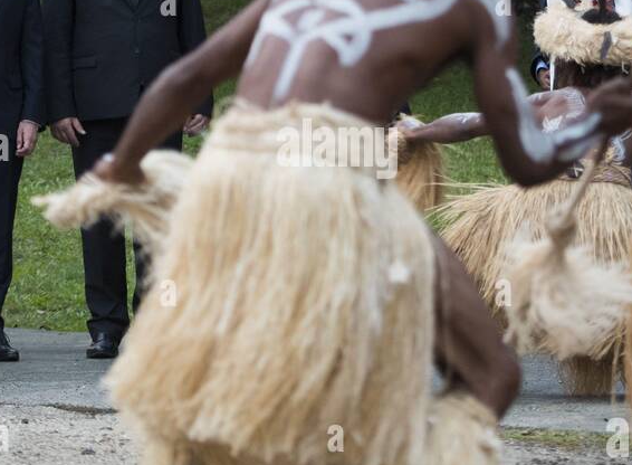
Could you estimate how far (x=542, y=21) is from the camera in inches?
588

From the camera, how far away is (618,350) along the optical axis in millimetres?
14943

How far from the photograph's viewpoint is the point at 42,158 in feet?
100

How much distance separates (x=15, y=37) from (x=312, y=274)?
1009 cm

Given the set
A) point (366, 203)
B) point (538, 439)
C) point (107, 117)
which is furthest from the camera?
point (107, 117)

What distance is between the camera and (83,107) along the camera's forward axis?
709 inches

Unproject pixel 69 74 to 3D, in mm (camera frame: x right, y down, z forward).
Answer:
(-1132, -726, 18048)

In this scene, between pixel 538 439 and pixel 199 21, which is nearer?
pixel 538 439

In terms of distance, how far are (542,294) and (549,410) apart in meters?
5.29

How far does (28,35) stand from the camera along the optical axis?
60.1 ft

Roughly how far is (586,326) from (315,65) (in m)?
1.44

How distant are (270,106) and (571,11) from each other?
638cm

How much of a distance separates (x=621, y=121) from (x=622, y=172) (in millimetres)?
5883

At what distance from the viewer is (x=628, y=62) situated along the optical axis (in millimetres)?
14435

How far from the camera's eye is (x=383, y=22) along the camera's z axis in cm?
859

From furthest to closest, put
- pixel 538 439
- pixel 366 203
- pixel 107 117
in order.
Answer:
pixel 107 117
pixel 538 439
pixel 366 203

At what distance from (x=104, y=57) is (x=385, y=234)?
9483mm

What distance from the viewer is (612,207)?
14533 millimetres

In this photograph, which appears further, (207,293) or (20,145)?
(20,145)

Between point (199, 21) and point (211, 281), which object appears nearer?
point (211, 281)

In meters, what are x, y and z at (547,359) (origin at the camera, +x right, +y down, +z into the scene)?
(1.00, 0.55, 16.91)

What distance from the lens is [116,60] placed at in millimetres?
17890

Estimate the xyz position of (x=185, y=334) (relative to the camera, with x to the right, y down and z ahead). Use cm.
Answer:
(-28, 22, 857)
